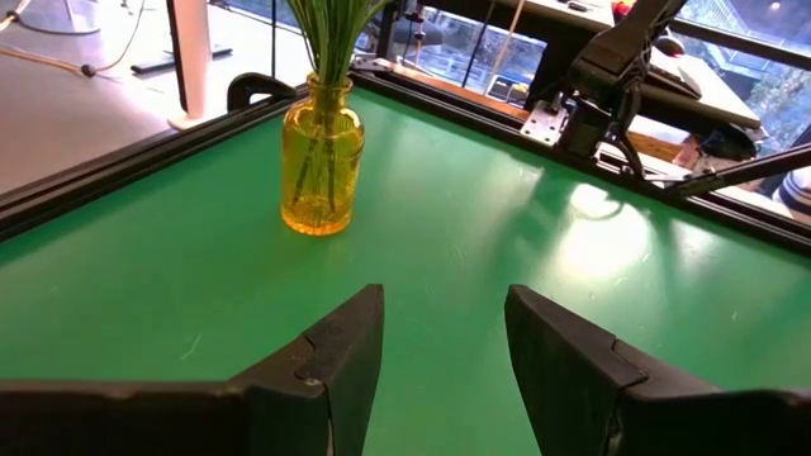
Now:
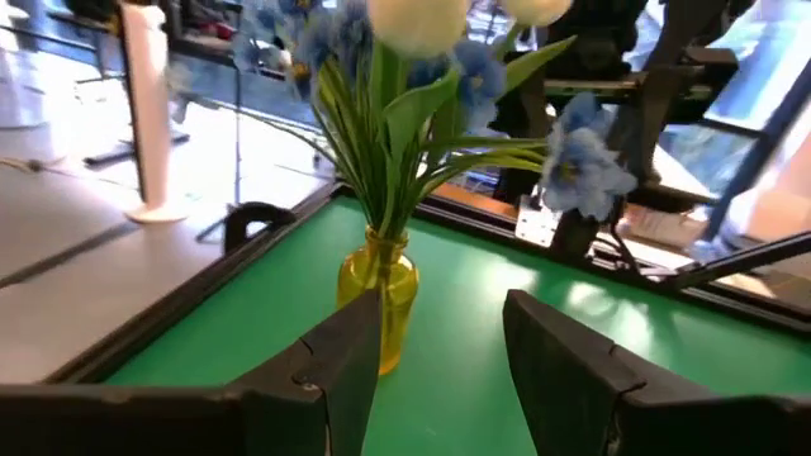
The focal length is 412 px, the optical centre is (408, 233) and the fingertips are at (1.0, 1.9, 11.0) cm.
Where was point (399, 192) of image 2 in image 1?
[344, 29]
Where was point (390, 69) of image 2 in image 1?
out of view
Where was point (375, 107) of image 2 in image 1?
out of view
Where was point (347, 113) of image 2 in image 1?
out of view
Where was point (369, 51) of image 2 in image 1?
out of view
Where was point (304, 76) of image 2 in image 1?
out of view
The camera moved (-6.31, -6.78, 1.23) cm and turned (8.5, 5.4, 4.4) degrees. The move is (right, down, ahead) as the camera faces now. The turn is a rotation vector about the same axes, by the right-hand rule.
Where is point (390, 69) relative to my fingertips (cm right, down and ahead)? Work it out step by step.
Same point in image 1: out of view, so can't triangulate
Depth ≈ 19.9 cm
Right of the camera = (x - centre x) · depth / focal length = (390 - 408) · 19.9 / 412 = -0.9 cm
Down from the camera = (y - centre y) · depth / focal length = (69 - 233) · 19.9 / 412 = -7.9 cm
Offset = (right, down, depth) - fingertips = (-0.9, -7.9, 19.9) - (1.0, 1.9, 11.0) = (-1.9, -9.8, 8.9) cm
Between the fingers? no
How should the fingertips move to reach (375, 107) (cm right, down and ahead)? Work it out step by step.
Same point in image 1: out of view, so can't triangulate
Depth ≈ 21.9 cm
Right of the camera = (x - centre x) · depth / focal length = (375 - 408) · 21.9 / 412 = -1.8 cm
Down from the camera = (y - centre y) · depth / focal length = (107 - 233) · 21.9 / 412 = -6.7 cm
Offset = (right, down, depth) - fingertips = (-1.8, -6.7, 21.9) - (1.0, 1.9, 11.0) = (-2.8, -8.6, 10.9) cm
Between the fingers? no
